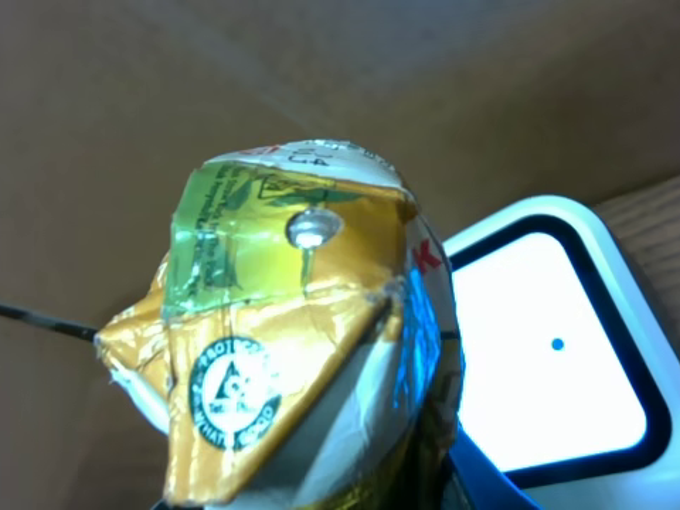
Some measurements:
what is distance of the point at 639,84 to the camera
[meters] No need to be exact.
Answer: 0.18
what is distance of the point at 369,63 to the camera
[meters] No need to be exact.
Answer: 0.18
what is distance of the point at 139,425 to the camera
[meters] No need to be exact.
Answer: 0.59
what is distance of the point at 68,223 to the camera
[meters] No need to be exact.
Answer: 0.32
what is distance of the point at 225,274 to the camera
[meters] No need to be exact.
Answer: 0.06
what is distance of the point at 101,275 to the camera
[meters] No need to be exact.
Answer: 0.40
